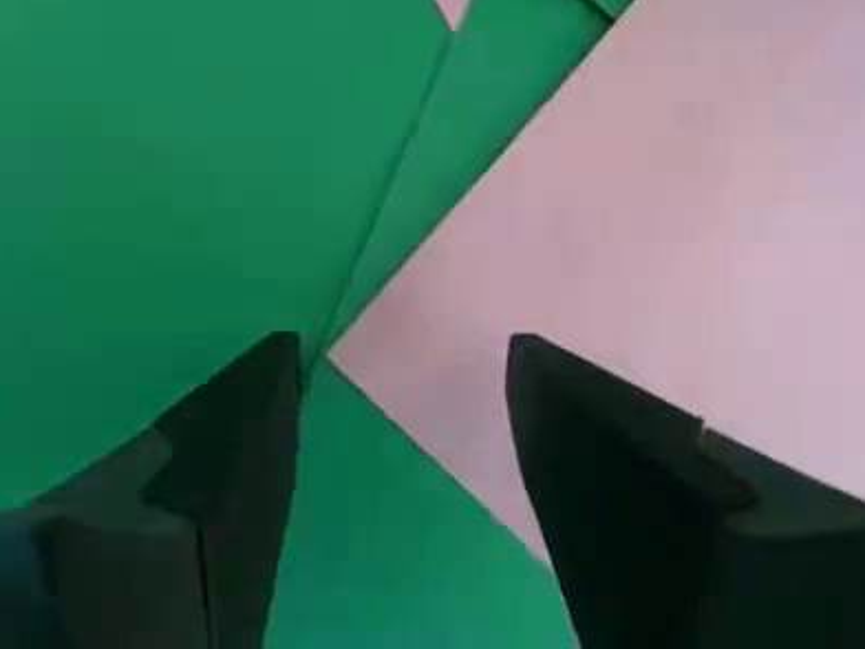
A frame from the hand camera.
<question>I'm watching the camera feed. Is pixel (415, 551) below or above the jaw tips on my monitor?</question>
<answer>Below</answer>
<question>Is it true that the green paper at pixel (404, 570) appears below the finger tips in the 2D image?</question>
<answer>Yes</answer>
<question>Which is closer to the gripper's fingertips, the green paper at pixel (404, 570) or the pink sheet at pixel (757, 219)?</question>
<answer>The green paper</answer>
